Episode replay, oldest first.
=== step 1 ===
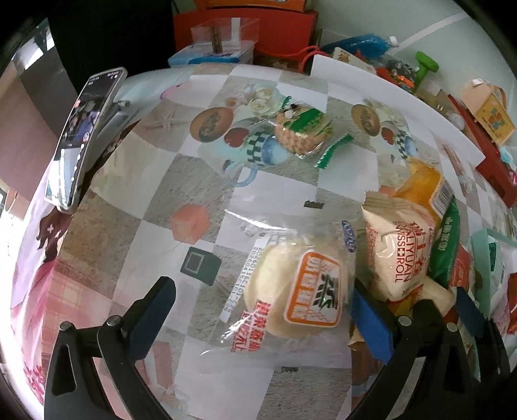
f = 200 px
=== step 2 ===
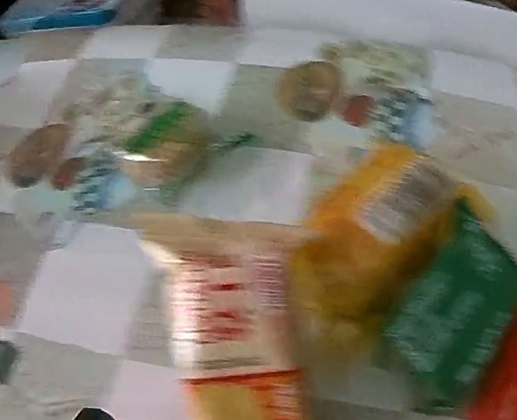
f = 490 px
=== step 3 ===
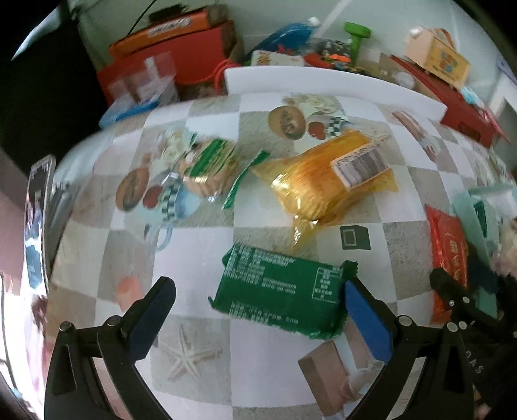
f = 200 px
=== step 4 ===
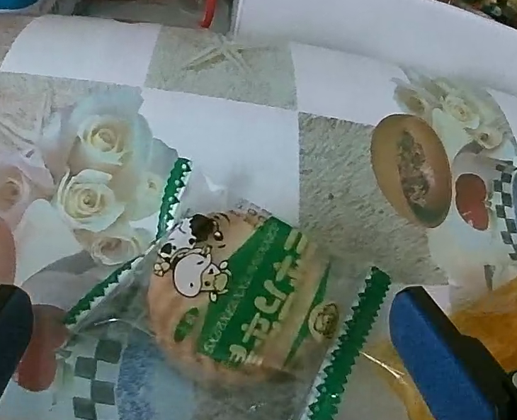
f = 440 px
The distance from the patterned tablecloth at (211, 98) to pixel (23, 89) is 0.077m.
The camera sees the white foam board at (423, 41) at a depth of 0.228m.
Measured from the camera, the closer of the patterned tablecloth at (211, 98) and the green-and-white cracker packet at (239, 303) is the green-and-white cracker packet.
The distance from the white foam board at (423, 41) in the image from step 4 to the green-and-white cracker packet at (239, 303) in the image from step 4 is 0.196m.
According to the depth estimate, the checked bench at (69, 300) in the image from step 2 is 0.223m from the camera.
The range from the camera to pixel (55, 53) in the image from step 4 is 0.161m.
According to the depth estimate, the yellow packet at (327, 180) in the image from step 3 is 0.118m from the camera.
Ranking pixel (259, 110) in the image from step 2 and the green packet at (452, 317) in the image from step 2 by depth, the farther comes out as pixel (259, 110) in the image from step 2.
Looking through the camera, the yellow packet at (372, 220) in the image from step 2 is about 0.190m away.
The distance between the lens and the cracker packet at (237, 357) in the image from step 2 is 0.150m.
